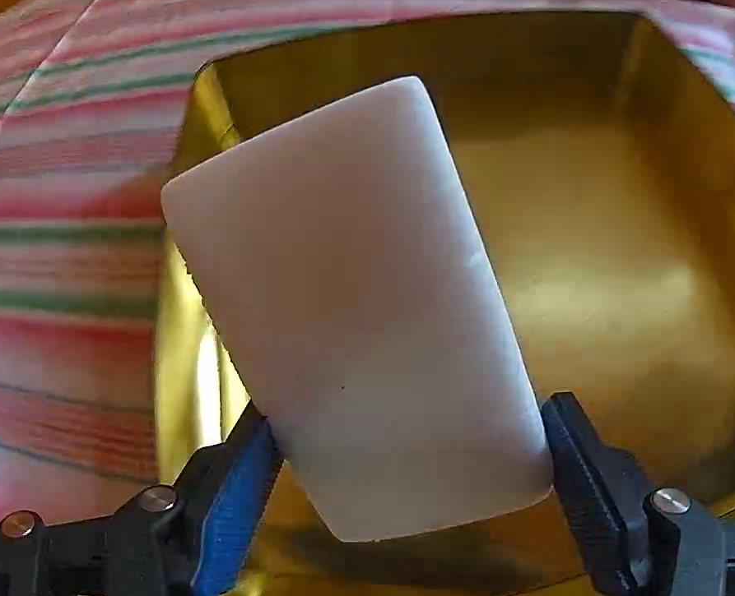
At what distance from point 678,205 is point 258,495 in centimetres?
25.2

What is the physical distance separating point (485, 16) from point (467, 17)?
0.011m

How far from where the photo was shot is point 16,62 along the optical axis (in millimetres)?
376

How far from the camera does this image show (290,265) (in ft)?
0.313

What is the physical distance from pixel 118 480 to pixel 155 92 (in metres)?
0.258

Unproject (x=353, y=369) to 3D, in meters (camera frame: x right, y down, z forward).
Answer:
(-0.003, 0.014, 0.100)

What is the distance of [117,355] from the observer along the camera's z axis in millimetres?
222

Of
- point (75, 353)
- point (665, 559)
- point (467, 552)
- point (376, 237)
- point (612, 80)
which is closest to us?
point (665, 559)

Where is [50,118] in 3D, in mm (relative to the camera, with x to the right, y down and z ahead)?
(-249, -132, 319)

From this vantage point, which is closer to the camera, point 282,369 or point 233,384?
point 282,369

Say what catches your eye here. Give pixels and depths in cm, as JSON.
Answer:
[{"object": "gold tray", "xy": [630, 217], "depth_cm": 23.4}]

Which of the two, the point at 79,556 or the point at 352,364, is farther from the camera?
the point at 352,364

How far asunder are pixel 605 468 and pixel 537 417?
0.021 metres

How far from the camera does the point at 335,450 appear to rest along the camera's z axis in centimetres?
10.7

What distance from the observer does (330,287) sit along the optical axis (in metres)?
0.095

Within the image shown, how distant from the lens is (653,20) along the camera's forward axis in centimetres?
23.5

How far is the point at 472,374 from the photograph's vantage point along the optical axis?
0.096 m

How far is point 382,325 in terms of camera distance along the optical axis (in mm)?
96
